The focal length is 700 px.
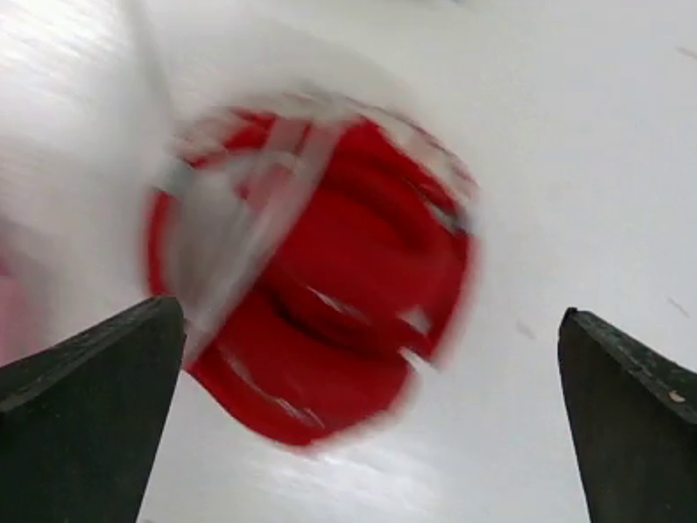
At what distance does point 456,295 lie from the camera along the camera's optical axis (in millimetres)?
323

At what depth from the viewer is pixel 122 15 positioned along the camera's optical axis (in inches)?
11.44

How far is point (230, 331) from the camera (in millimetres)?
273

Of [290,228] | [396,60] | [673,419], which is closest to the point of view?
[673,419]

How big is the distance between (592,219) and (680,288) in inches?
3.28

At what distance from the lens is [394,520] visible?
15.39 inches

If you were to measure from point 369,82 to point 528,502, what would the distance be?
0.266 meters

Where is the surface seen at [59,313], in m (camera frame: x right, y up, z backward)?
(-0.126, -0.023, -0.312)

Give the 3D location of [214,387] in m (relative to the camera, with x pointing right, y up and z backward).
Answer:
(-0.053, -0.051, -0.284)

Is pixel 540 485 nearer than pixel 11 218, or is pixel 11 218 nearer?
pixel 11 218

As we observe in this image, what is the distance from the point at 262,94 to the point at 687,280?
0.279 metres

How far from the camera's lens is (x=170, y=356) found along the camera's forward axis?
0.150m

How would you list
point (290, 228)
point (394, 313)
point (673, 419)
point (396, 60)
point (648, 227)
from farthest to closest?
1. point (648, 227)
2. point (396, 60)
3. point (394, 313)
4. point (290, 228)
5. point (673, 419)

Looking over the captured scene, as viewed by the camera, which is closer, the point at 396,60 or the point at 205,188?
the point at 205,188

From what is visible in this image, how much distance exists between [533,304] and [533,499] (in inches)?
4.91

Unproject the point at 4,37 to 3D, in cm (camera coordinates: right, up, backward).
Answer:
(-13.7, 8.9, -28.1)

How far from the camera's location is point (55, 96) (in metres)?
0.291

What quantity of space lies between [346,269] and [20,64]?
15.6cm

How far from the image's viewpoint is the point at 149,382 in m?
0.138

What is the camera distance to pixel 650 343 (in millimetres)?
415

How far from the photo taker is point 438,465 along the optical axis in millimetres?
391

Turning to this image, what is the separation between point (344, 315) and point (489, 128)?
0.136 meters

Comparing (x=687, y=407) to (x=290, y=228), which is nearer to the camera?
(x=687, y=407)
